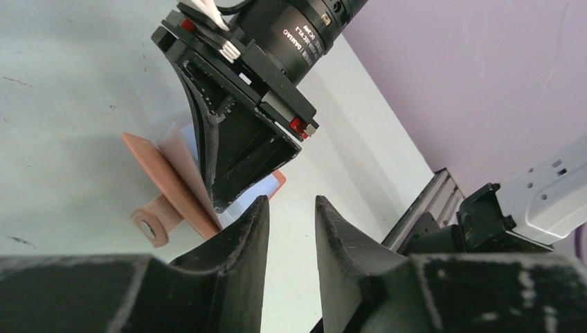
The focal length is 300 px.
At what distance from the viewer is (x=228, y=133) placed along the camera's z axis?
18.9 cm

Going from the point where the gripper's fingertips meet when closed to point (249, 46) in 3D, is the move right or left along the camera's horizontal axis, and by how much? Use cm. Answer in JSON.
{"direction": "left", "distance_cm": 2.1}

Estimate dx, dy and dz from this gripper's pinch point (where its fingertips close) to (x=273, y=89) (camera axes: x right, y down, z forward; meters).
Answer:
(-0.011, -0.063, 0.023)

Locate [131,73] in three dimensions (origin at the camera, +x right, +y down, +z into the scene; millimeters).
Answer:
(-147, -85, 267)

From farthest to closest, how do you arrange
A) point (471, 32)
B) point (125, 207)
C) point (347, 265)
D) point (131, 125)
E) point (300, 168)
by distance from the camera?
point (471, 32) > point (300, 168) > point (131, 125) > point (125, 207) > point (347, 265)

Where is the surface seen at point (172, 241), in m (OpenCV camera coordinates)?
(-0.092, 0.056, 0.222)

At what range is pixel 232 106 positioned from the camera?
174 mm

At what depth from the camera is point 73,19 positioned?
255 millimetres

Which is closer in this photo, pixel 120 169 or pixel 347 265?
pixel 347 265

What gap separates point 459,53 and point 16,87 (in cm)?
66.8

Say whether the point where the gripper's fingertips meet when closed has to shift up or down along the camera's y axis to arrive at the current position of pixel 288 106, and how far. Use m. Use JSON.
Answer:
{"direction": "up", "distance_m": 0.055}

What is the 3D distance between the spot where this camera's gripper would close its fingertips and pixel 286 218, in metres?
0.16

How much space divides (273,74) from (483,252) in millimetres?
313

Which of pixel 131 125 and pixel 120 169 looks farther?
pixel 131 125

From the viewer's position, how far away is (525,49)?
528 millimetres

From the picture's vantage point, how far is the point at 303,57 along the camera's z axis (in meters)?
0.18

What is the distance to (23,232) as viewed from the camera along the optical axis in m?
0.17

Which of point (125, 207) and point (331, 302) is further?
point (125, 207)

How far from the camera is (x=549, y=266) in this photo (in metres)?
0.03

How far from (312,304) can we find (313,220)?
0.09 m

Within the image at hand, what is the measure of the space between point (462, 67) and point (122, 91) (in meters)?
0.60

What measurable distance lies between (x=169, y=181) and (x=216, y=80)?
7.6cm

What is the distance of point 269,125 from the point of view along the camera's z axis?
0.18m

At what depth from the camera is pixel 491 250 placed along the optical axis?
0.32 meters

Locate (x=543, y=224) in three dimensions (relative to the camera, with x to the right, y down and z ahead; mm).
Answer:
(243, 56, 288)

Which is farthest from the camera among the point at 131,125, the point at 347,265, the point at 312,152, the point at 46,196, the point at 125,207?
the point at 312,152

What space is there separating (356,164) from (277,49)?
0.30 m
